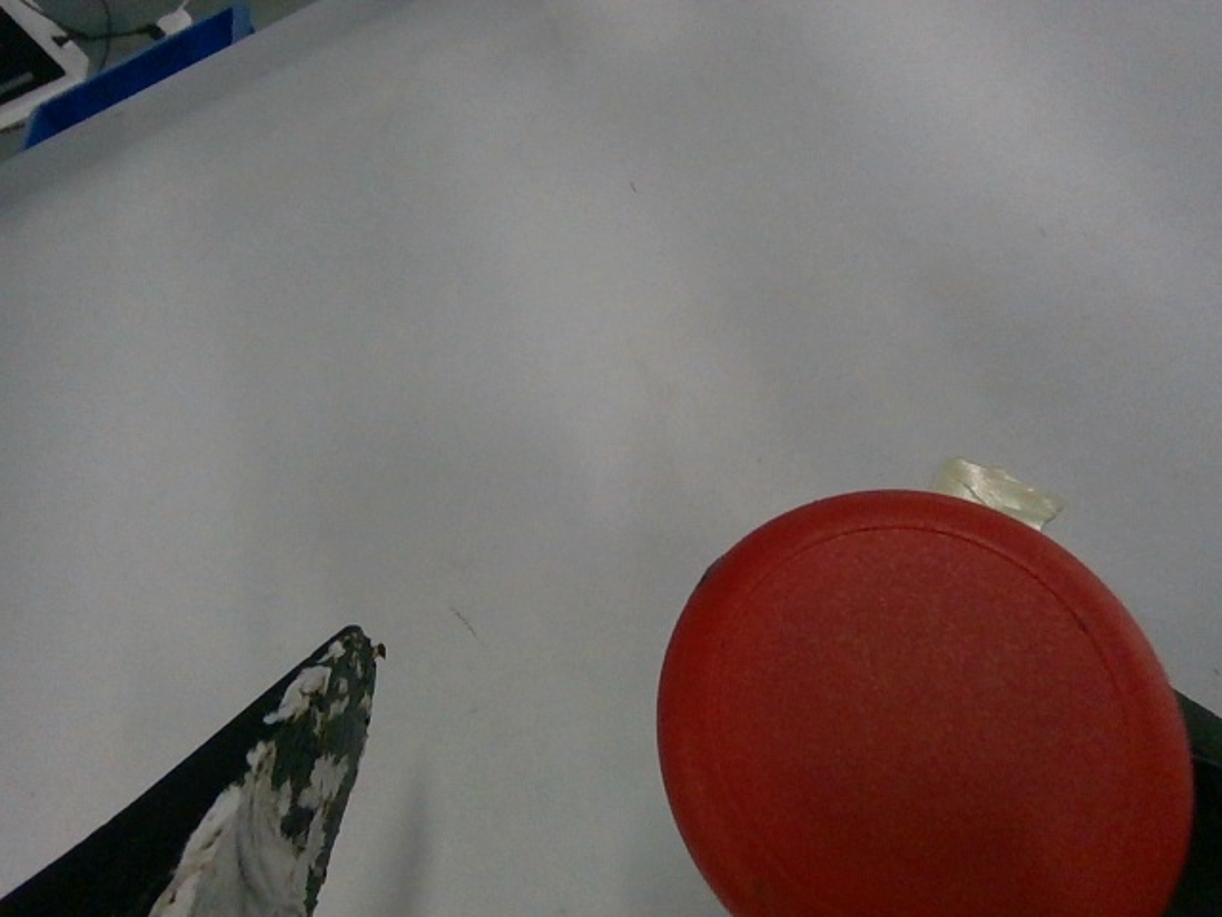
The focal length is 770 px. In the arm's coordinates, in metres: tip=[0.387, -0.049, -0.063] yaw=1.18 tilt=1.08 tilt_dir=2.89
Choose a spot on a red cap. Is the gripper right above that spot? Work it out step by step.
Red cap: pixel (927, 709)
Where the gripper would land: (733, 707)
Gap right in the image ≈ 0.024 m
Gap up in the image ≈ -0.016 m
Image right, in the arm's axes = (cos(yaw), sin(yaw)) = (cos(1.18), sin(1.18)) = (0.381, 0.925)
Image up, in the arm's axes = (-sin(yaw), cos(yaw)) = (-0.925, 0.381)
Move = gap right * image right + gap up * image up = 0.024 * (0.381, 0.925) + (-0.016) * (-0.925, 0.381) = (0.024, 0.016) m
New position = tip + move = (0.387, -0.049) + (0.024, 0.016) = (0.411, -0.033) m
Distance to move = sqrt(0.024^2 + 0.016^2) = 0.029 m
Lined up (within 0.02 m)? 0.029 >= 0.02, so no
